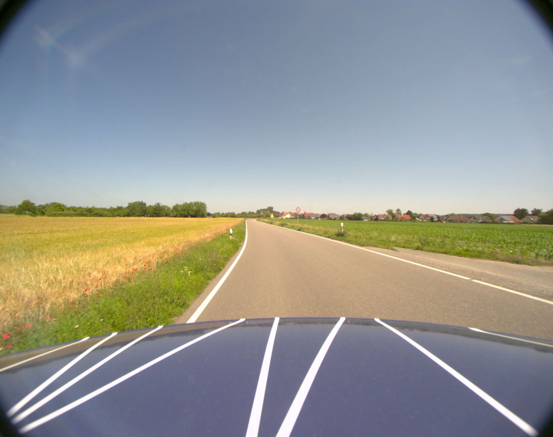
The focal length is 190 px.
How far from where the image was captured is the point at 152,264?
663cm

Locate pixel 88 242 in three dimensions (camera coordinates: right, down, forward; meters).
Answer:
(-12.15, 1.42, 12.51)

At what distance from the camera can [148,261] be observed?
6.77m

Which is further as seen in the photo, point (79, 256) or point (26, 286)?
point (79, 256)

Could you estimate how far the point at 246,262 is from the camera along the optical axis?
7705mm

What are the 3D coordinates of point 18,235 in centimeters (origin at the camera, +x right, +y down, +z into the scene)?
(-2099, 116, 1570)

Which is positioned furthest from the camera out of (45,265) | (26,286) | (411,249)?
(411,249)

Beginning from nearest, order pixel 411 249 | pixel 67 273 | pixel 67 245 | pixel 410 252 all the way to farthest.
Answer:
pixel 67 273 < pixel 410 252 < pixel 411 249 < pixel 67 245

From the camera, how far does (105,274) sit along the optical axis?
5262mm

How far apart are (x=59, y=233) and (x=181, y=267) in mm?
20056

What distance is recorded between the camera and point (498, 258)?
8.12 metres

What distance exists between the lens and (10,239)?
41.0ft

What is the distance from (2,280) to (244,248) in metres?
8.27

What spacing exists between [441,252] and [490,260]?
1953 millimetres

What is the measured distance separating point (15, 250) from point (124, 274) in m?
10.1

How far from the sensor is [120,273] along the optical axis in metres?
5.35

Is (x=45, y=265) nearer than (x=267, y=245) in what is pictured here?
Yes

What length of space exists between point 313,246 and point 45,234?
22.4 meters

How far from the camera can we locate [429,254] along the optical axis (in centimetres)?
994

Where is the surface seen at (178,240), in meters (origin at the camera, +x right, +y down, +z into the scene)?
(-6.86, 1.35, 13.43)

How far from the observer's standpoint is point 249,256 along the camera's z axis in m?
8.91

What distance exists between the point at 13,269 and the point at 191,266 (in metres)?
6.16

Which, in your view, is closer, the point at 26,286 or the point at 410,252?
the point at 26,286
